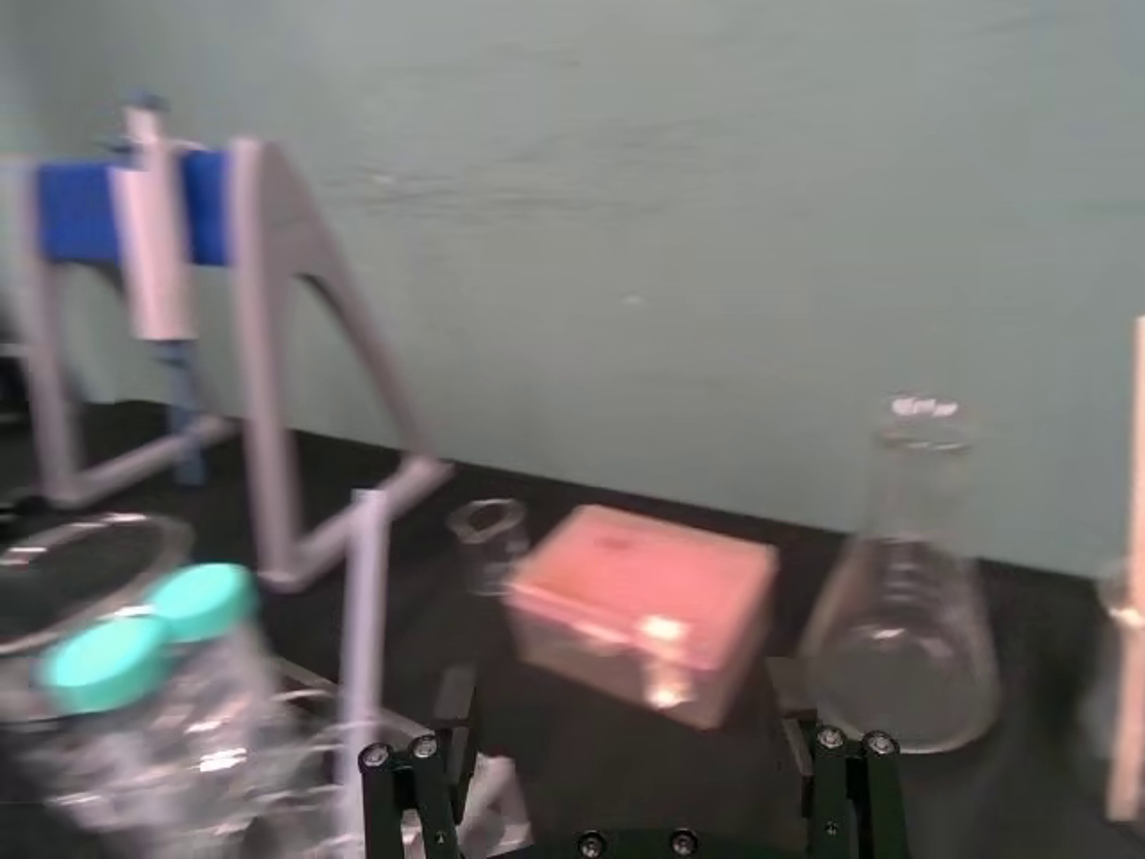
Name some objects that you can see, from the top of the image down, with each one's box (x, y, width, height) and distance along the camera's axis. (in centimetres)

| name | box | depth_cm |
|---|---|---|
| pipette stand | [13, 138, 440, 454] | 40.0 |
| glass erlenmeyer flask | [802, 397, 196, 356] | 32.9 |
| white plastic stick | [336, 490, 54, 369] | 24.2 |
| small glass beaker | [447, 499, 81, 97] | 42.3 |
| pink pipette tip box | [505, 506, 271, 222] | 33.3 |
| clear tube with teal cap | [148, 564, 147, 234] | 27.9 |
| clear tube with teal cap | [38, 616, 164, 239] | 23.7 |

